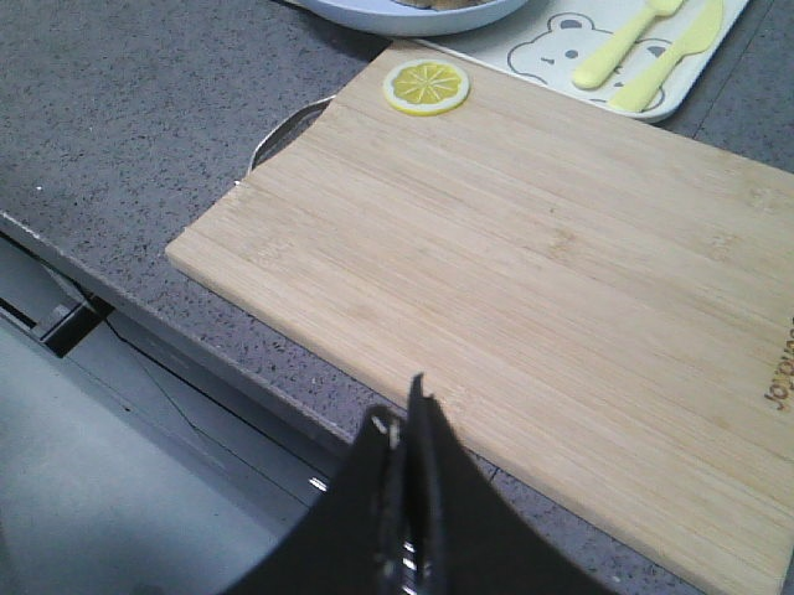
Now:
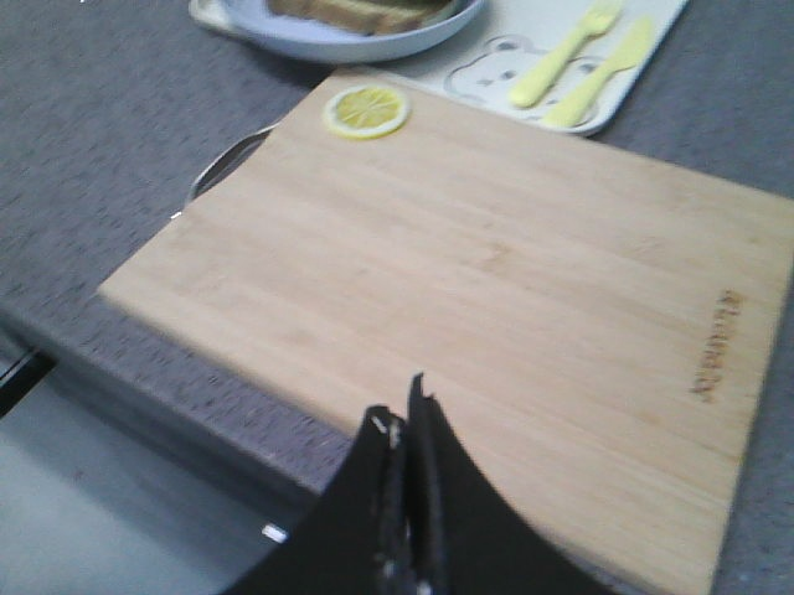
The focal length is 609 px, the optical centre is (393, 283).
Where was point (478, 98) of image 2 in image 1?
[540, 77]
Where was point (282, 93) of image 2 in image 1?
[338, 64]
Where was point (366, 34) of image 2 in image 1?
[425, 6]
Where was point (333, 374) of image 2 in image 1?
[394, 354]
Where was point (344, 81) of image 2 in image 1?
[402, 54]
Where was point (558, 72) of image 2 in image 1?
[625, 53]
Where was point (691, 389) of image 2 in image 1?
[765, 396]
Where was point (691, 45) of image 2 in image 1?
[766, 32]
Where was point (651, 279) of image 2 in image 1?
[723, 275]
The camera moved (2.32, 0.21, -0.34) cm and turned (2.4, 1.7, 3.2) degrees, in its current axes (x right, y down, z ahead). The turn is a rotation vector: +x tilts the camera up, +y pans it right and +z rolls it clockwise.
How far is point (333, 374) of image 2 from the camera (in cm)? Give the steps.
In image 1: (394, 354)
Lens distortion: small
Corrected for the turn = (394, 354) rotated by (-2.4, -1.7, -3.2) degrees = (381, 380)
Shift in x = 381 − 333 = 48 px
Pixels from centre = 381 − 393 = -12 px
Depth = (focal length × move right − pixels from centre × move ahead) / shift = (609 × 2.32 − (-12) × (-0.34)) / 48 = (1412.88 − 4.08) / 48 = 1408.8 / 48 = 29.3 cm
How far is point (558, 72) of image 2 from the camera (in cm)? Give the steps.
In image 1: (625, 53)
Lens distortion: small
Corrected for the turn = (625, 53) rotated by (-2.4, -1.7, -3.2) degrees = (589, 72)
Shift in x = 589 − 558 = 31 px
Pixels from centre = 589 − 393 = 196 px
Depth = (focal length × move right − pixels from centre × move ahead) / shift = (609 × 2.32 − 196 × (-0.34)) / 31 = (1412.88 − (-66.64)) / 31 = 1479.52 / 31 = 47.7 cm
